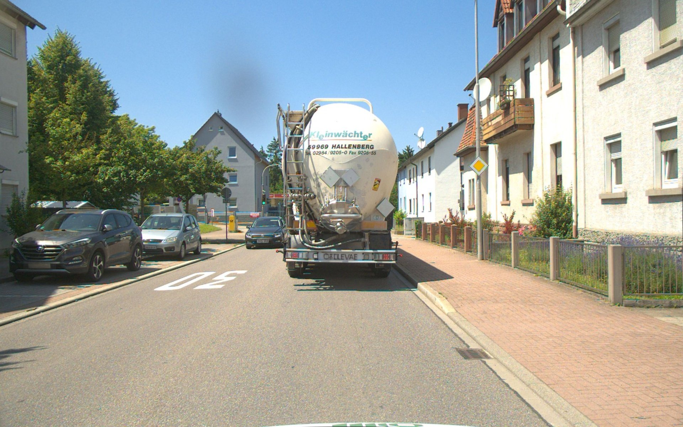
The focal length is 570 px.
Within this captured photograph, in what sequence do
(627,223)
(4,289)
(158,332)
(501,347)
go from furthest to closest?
(627,223) → (4,289) → (158,332) → (501,347)

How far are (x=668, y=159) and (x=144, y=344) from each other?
11.9 meters

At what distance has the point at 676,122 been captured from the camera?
40.8ft

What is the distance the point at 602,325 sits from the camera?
25.1 ft

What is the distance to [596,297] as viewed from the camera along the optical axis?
951 cm

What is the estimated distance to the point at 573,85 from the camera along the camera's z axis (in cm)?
1727

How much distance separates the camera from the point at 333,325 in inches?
316

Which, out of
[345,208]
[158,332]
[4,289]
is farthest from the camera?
[4,289]

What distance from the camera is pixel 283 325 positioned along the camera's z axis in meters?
7.98

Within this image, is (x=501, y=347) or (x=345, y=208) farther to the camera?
(x=345, y=208)

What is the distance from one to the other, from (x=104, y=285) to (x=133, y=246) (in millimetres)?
2801

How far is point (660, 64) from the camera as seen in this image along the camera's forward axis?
1296cm

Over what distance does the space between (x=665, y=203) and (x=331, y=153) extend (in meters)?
7.61

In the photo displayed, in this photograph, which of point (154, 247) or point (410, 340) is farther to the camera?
point (154, 247)

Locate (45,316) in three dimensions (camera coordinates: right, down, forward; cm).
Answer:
(-497, 167, 947)

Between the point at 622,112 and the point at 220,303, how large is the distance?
36.1 ft

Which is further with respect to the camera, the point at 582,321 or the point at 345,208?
the point at 345,208

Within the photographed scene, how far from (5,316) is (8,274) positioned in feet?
19.0

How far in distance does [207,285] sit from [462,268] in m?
6.32

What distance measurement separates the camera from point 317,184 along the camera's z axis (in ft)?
38.3

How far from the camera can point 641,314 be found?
831 centimetres

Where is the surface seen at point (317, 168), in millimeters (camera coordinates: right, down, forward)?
(-593, -799, 11630)

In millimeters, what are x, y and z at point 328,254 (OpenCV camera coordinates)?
(-355, 840, 11287)
